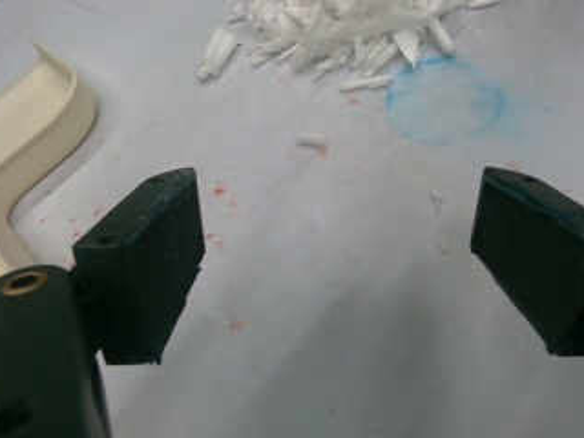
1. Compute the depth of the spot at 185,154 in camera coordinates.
Somewhere near 0.184m.
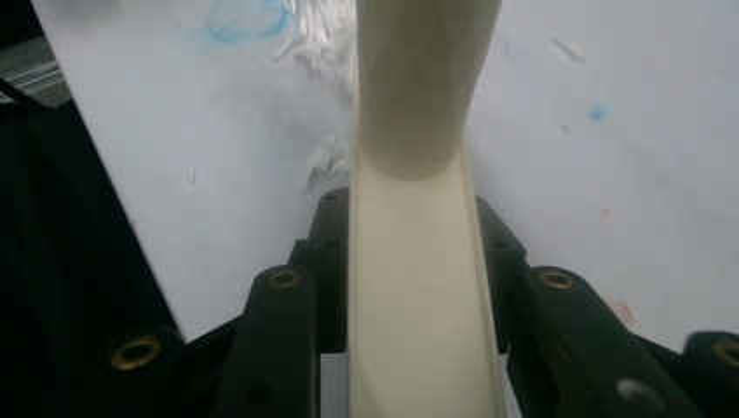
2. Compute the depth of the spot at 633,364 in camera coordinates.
Somewhere near 0.053m.
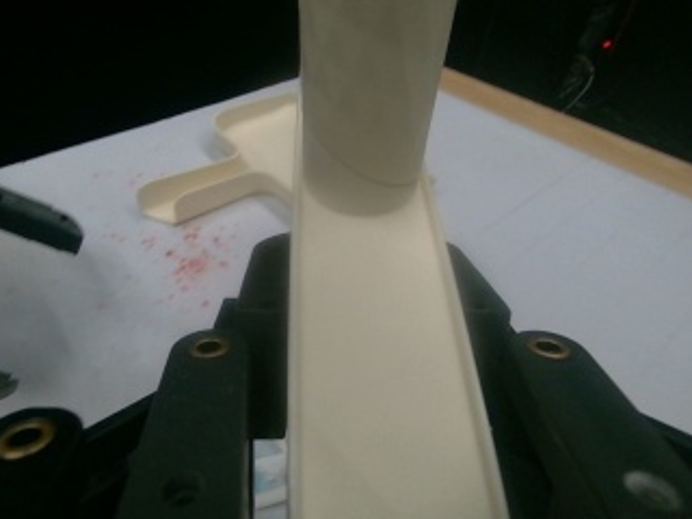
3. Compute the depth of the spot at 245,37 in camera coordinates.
Somewhere near 0.604m.
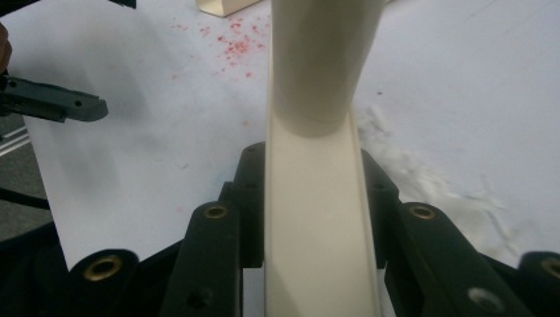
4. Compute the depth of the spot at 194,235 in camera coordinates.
Somewhere near 0.064m.
